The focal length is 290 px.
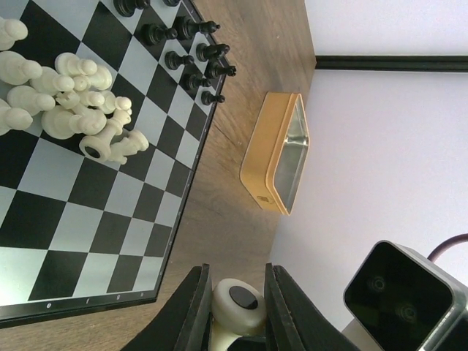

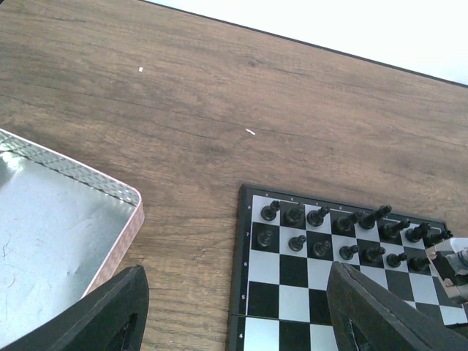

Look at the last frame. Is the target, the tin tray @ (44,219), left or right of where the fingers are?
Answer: left
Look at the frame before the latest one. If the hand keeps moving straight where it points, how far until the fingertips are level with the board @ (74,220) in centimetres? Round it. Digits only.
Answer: 9
